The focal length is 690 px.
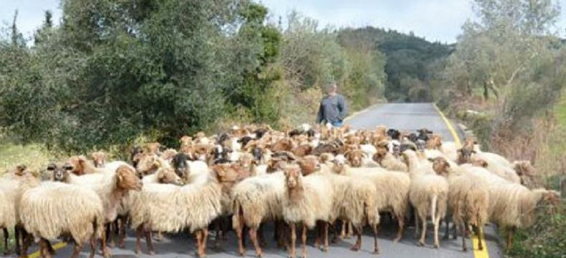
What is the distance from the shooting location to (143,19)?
18.8 metres

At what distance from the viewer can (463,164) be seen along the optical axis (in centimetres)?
1252

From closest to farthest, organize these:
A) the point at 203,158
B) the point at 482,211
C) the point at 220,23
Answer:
the point at 482,211 → the point at 203,158 → the point at 220,23

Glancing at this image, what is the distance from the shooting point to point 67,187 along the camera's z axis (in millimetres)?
9083

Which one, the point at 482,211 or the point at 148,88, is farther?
the point at 148,88

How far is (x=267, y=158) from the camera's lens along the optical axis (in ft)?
42.0

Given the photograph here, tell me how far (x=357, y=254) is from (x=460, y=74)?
4119 centimetres

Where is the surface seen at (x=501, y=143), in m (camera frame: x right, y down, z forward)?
(5.87, 0.38, 18.55)

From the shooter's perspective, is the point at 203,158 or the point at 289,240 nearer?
the point at 289,240

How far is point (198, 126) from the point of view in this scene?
19113 mm

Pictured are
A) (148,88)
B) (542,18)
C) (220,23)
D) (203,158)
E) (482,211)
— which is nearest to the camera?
(482,211)

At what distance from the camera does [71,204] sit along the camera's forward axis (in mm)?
8826

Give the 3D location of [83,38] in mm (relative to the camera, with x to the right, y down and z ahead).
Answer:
(-5521, -2493, 19147)

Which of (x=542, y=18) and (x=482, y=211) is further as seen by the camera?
(x=542, y=18)

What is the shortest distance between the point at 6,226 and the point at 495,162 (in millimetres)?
8287

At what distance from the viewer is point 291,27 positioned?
4721 centimetres

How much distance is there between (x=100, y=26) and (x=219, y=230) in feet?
34.9

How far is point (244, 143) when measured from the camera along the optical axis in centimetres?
1561

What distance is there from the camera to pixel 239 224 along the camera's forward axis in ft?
32.1

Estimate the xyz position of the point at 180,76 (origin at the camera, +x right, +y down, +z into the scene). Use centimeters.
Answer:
(-266, -138, 1799)

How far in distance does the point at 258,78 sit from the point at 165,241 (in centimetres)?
1765

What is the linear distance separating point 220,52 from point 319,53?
25.6 metres

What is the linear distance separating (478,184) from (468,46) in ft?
118
